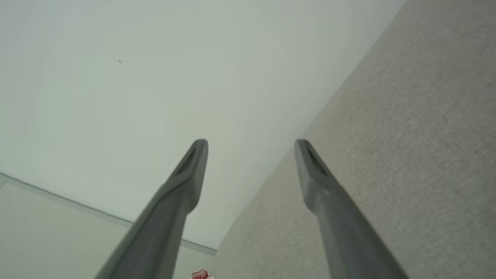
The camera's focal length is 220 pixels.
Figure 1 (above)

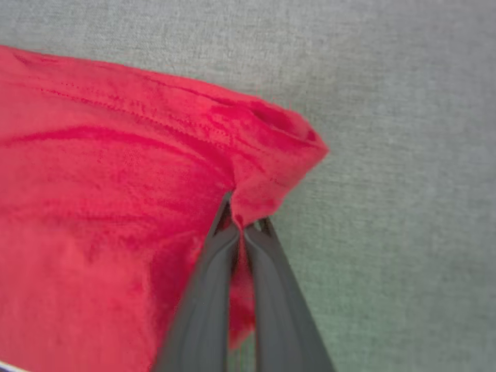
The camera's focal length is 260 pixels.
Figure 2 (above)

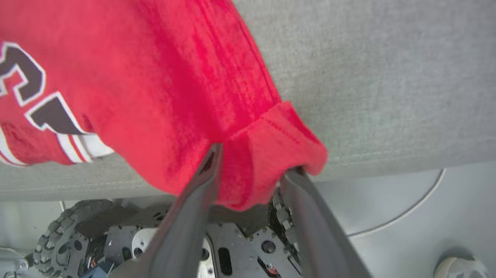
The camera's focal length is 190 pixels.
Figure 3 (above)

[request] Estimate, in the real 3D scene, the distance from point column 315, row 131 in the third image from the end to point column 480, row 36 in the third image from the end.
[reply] The distance separating point column 315, row 131 in the third image from the end and point column 480, row 36 in the third image from the end is roughly 10.1in.
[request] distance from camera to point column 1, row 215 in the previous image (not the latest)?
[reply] Measured from the camera, point column 1, row 215 in the previous image (not the latest) is 4.5in away.
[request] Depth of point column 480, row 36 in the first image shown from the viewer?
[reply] Relative to the camera, point column 480, row 36 in the first image shown sits at a depth of 7.0in.
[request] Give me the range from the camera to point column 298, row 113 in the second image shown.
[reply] The distance between the lens and point column 298, row 113 in the second image shown is 4.7in.
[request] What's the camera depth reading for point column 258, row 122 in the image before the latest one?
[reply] The distance between the lens and point column 258, row 122 in the image before the latest one is 4.4in.
